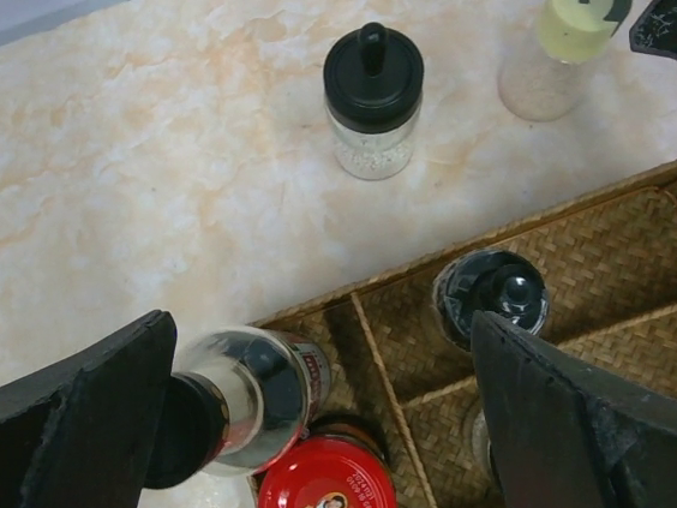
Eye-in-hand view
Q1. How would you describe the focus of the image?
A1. Slightly soft

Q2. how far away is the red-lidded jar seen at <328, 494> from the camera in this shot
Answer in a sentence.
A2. From the viewpoint of this photo, the red-lidded jar seen at <328, 494> is 9.5 in away.

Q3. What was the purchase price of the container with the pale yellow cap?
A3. Cannot be determined from the photo

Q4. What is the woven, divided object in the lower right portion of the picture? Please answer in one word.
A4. Basket

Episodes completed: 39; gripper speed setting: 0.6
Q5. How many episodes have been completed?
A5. A total of 39 episodes have been completed.

